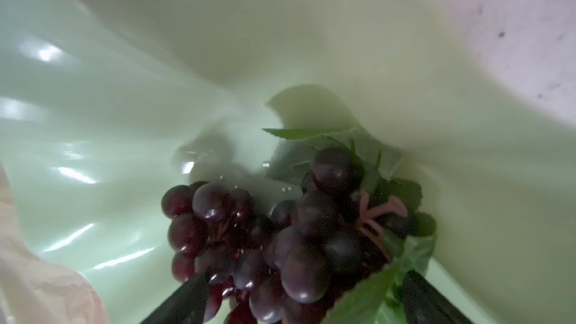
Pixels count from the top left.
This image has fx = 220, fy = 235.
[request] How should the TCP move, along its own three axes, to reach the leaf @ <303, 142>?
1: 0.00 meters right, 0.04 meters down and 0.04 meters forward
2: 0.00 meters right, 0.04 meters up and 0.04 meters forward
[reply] 2: 0.00 meters right, 0.04 meters up and 0.04 meters forward
